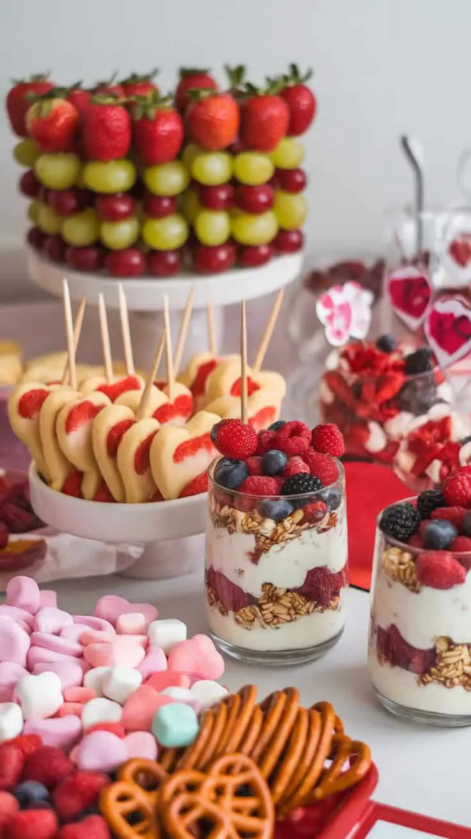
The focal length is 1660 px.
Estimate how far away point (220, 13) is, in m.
1.545
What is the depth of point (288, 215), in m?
1.199
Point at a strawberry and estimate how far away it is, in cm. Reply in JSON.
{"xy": [299, 101], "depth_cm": 117.0}
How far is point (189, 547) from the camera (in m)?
1.006
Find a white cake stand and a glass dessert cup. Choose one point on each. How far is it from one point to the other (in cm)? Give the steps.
White cake stand: pixel (131, 527), depth ≈ 93.5 cm
Glass dessert cup: pixel (275, 572), depth ≈ 86.3 cm
Difference in the image plane ≈ 8.2 cm
Depth difference = 93.5 − 86.3 = 7.2 cm
Distance = √(difference in the image plane² + depth difference²) = √(8.2² + 7.2²) = 10.9 cm
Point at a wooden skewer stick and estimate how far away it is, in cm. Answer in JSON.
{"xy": [244, 366], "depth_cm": 92.8}
